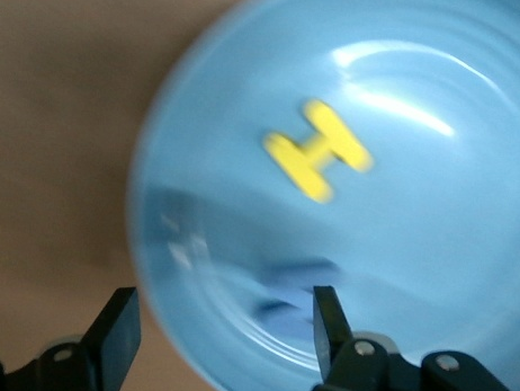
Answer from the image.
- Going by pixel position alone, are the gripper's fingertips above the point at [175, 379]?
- Yes.
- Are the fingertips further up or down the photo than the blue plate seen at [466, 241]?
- Down.
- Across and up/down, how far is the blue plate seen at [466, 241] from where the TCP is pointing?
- Right: 10.1 centimetres, up: 1.6 centimetres.
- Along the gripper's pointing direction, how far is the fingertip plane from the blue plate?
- Roughly 2.2 centimetres.
